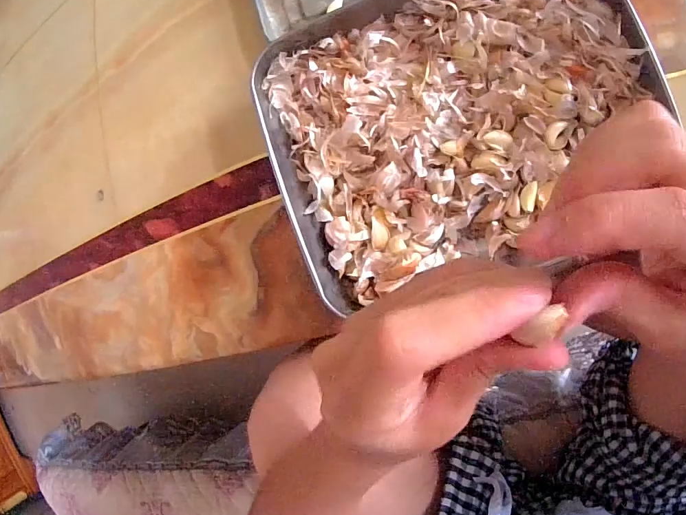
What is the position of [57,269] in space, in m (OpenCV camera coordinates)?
(-0.327, 0.020, 0.401)

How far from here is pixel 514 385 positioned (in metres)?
0.511

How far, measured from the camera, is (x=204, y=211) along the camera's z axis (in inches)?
13.21

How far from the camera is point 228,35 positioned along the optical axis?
0.308 metres

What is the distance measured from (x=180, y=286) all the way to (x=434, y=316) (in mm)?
304

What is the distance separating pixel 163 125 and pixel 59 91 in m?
0.185

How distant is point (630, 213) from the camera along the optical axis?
0.080m

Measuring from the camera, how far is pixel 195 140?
1.079 feet

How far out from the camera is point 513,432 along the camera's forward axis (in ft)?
1.451

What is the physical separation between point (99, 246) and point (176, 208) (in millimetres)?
112

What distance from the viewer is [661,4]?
209 mm

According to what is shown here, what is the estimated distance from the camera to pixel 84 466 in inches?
25.53

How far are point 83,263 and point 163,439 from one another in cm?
46.2

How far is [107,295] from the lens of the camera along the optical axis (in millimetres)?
379

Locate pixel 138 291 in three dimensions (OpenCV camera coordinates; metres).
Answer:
(-0.194, 0.034, 0.366)

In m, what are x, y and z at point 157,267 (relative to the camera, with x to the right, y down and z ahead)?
(-0.167, 0.011, 0.354)
